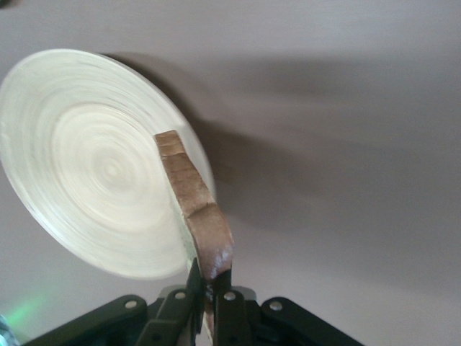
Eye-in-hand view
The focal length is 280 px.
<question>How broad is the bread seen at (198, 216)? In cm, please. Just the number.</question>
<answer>1.8</answer>
